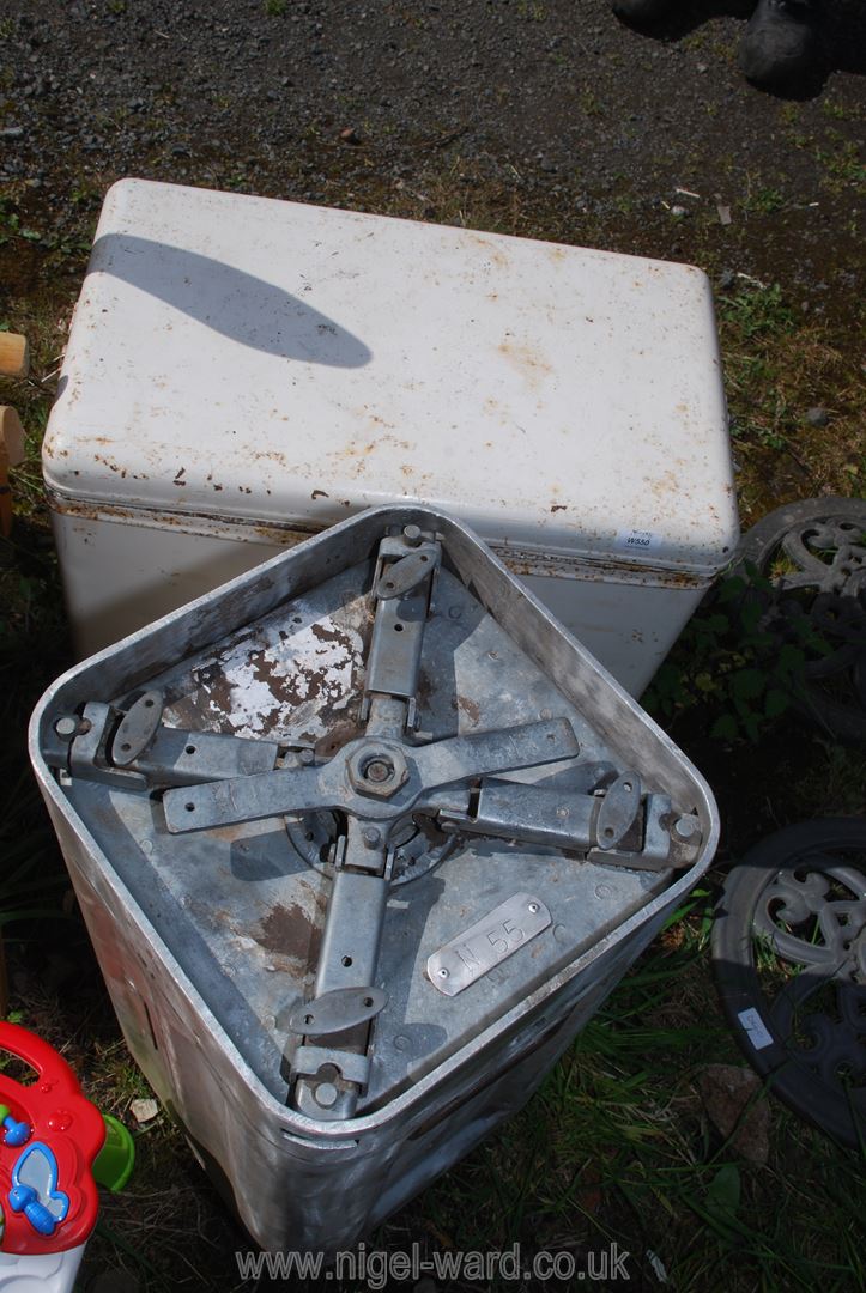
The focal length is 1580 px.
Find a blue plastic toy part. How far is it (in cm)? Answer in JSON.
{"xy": [37, 1190], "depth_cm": 96.7}
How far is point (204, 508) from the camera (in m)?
1.18
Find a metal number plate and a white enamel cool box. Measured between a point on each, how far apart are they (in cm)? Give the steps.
Metal number plate: at (486, 942), depth ≈ 100.0 cm
White enamel cool box: at (386, 407), depth ≈ 121.2 cm
Difference in the image plane ≈ 37.7 cm
Depth difference = 121.2 - 100.0 = 21.2 cm
Straight-line distance = √(difference in the image plane² + depth difference²) = √(37.7² + 21.2²) = 43.3 cm
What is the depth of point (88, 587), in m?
1.27
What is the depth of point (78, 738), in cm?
98.8
